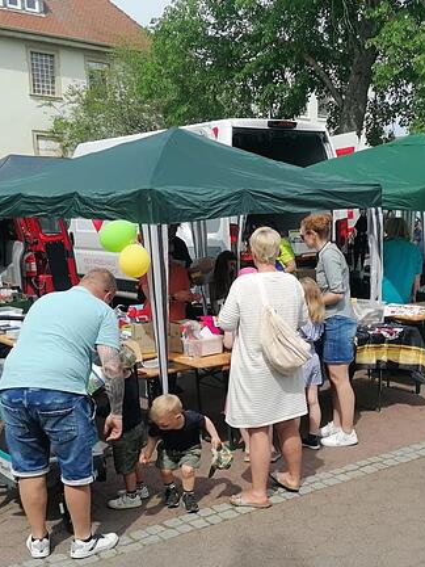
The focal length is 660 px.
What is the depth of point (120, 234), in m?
6.219
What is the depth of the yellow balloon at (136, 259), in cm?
507.8
